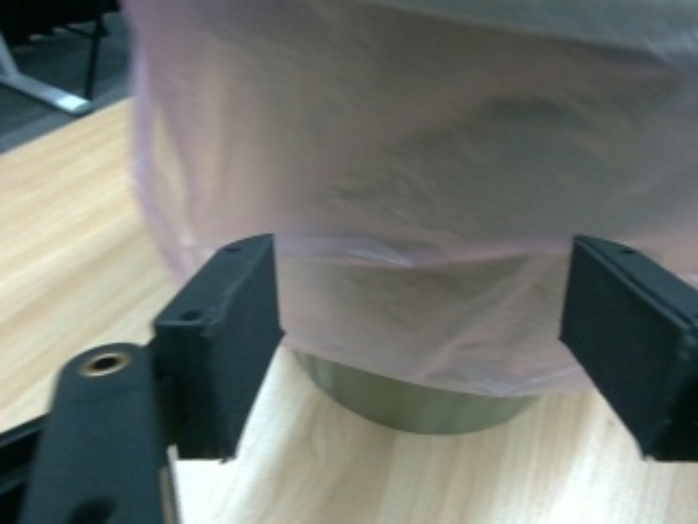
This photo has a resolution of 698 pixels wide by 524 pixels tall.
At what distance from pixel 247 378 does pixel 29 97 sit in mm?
2000

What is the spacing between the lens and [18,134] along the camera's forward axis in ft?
5.030

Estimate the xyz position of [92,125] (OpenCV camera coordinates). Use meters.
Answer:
(-0.209, -0.112, 0.403)

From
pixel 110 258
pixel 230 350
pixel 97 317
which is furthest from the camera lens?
pixel 110 258

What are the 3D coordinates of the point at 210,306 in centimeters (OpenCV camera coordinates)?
(-2.2, 0.7, 7.8)

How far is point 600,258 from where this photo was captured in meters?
0.089

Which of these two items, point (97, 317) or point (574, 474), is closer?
point (574, 474)

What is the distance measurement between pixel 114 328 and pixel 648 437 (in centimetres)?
25.2

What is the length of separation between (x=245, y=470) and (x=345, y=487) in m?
0.044

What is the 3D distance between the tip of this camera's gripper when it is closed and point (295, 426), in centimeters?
13.6

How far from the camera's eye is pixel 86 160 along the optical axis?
366 mm

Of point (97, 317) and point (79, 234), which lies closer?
point (97, 317)

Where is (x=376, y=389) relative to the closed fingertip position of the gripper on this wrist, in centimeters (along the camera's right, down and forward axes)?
(-0.6, 4.8, 9.5)

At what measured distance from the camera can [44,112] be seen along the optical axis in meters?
1.635

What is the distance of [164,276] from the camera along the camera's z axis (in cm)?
28.6

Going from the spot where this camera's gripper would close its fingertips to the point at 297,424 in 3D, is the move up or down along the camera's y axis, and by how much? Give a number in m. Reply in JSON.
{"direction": "down", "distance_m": 0.068}

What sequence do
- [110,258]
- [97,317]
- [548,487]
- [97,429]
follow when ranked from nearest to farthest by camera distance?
[97,429] < [548,487] < [97,317] < [110,258]

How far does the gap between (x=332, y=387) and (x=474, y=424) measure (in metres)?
0.069

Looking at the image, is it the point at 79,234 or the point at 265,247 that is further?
the point at 79,234

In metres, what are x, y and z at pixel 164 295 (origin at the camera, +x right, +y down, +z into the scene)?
(-0.103, 0.019, 0.275)

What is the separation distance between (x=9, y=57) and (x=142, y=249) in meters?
1.875

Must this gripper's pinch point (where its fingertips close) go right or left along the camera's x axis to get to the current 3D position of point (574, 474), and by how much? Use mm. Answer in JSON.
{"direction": "right", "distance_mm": 86}

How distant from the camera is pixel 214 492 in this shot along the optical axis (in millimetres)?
202

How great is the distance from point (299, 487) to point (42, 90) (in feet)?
6.238

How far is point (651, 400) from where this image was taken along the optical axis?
7.4 cm

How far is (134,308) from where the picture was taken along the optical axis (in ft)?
0.879

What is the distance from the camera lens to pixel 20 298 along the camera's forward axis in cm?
27.2
